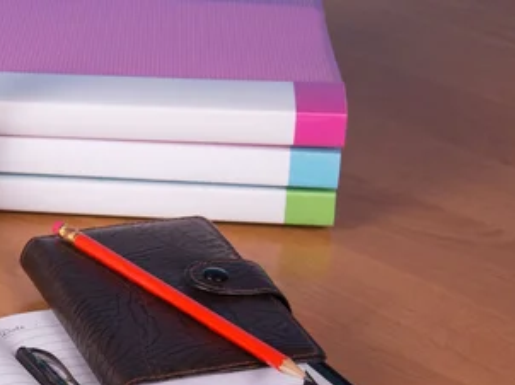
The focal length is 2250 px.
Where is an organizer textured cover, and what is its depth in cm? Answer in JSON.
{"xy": [157, 326], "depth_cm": 105.0}
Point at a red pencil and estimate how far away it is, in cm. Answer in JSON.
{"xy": [179, 300], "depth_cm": 106.1}
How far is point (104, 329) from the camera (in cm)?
104.7
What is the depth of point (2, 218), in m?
1.210
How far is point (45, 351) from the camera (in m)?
1.065
